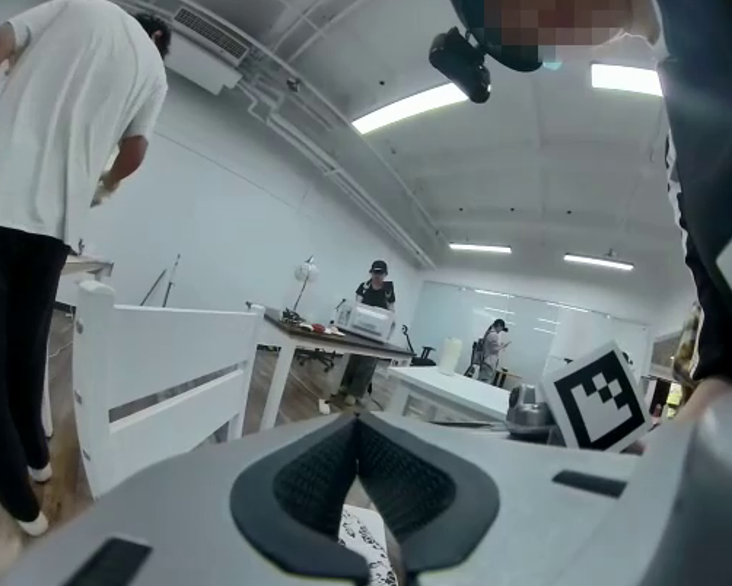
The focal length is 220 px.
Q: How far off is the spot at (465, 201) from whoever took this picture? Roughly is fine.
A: About 4.1 m.
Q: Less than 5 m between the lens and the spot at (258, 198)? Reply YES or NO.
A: YES.
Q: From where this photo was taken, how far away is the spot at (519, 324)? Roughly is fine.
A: About 4.1 m.
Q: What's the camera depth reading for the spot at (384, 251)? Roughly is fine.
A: About 4.7 m.
